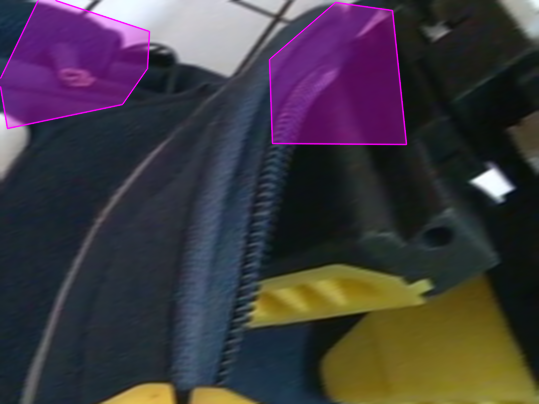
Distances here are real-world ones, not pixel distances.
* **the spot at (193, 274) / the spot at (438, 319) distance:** 115 mm.
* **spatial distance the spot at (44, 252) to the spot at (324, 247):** 120 mm.
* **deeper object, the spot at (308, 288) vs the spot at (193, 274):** The spot at (308, 288).
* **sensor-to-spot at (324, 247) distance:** 137 mm.
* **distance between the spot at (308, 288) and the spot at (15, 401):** 98 mm.
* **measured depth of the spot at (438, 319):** 205 mm.
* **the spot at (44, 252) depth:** 221 mm.
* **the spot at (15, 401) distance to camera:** 193 mm.
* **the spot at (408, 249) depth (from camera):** 133 mm.
